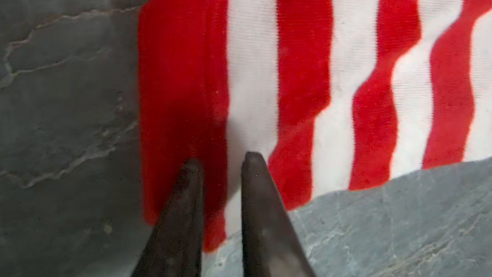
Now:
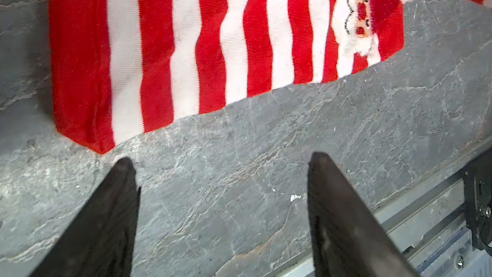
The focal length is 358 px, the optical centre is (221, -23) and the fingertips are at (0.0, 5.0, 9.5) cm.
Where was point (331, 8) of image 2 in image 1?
out of view
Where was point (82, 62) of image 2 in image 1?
[187, 113]
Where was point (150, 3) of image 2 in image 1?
[296, 25]
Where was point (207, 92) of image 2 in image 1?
[363, 160]
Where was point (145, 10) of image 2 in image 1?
[288, 37]
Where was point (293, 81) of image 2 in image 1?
out of view
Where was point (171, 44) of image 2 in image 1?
[325, 94]
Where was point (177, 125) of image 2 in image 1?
[314, 203]
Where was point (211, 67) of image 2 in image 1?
[375, 125]
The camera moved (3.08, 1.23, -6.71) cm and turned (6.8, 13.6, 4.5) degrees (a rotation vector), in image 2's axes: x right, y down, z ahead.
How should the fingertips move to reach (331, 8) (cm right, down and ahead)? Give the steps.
Match in image 1: out of view, so can't triangulate
Depth by eye ~ 23.1 cm
Right of the camera ~ 7.0 cm
Down from the camera ~ 1.8 cm
From the fingertips = (right, down, depth) - fingertips = (7.0, 1.8, 23.1) - (0.0, 5.0, 9.5) = (7.0, -3.2, 13.6) cm
Is that point where the fingertips would close? no
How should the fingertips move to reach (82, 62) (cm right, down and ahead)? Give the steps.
Match in image 1: (187, 113)
Lens distortion: small
With the camera's turn undone = (187, 113) rotated by (-6.8, -13.6, -4.5) degrees = (107, 179)
Parallax in y = 179 - 62 = 117 px
Pixels from centre = 179 - (-23) = 202 px
Depth = (focal length * move down - pixels from centre * move ahead) / parallax = (358 * 1.23 - 202 * (-6.71)) / 117 = (440.34 - (-1355.42)) / 117 = 1795.76 / 117 = 15.3 cm
Right of the camera ~ -6.0 cm
Down from the camera ~ 3.4 cm
From the fingertips = (right, down, depth) - fingertips = (-6.0, 3.4, 15.3) - (0.0, 5.0, 9.5) = (-6.0, -1.6, 5.8) cm
Is that point where the fingertips would close? no
